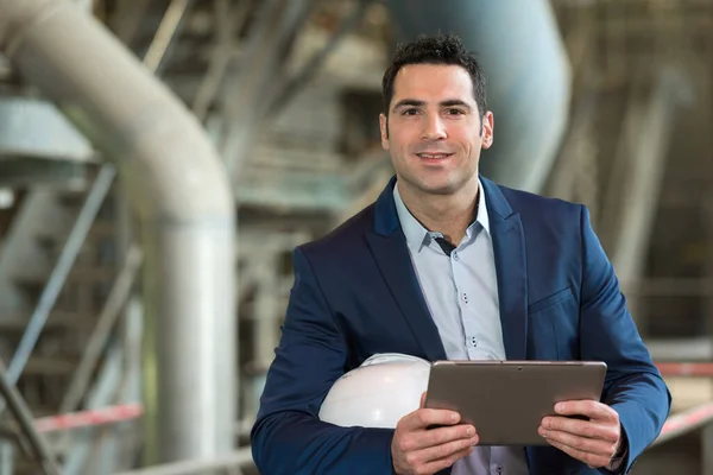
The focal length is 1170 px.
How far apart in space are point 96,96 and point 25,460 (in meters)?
5.33

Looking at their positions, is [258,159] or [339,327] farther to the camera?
[258,159]

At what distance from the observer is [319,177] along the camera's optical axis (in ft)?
40.2

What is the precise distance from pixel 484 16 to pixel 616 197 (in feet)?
55.3

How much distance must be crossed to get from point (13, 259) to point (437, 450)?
28.7 ft

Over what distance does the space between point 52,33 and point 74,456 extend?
3957 millimetres

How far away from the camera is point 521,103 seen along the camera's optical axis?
4703 millimetres

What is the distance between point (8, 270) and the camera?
10.0 m

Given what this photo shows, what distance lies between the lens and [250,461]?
199 inches

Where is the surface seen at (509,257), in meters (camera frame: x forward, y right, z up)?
(2.17, 0.28, -0.04)

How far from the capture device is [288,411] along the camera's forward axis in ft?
6.92

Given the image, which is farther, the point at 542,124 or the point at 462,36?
the point at 542,124

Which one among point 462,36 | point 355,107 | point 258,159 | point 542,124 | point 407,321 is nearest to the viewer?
point 407,321

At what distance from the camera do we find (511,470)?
2176 millimetres

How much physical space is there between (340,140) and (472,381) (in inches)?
661

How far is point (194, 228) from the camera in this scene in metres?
6.36

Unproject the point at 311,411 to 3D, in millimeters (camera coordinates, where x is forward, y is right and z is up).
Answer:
(2133, -82, -319)

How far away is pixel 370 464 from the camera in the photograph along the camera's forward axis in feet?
6.44

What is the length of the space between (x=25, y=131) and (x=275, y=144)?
779 cm

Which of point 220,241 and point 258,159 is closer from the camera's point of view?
point 220,241

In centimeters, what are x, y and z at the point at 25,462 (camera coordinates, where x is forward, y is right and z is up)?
(1029, -292, -199)

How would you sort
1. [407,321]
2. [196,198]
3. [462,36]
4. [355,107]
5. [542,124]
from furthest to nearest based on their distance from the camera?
[355,107], [196,198], [542,124], [462,36], [407,321]

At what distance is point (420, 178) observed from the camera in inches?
83.7
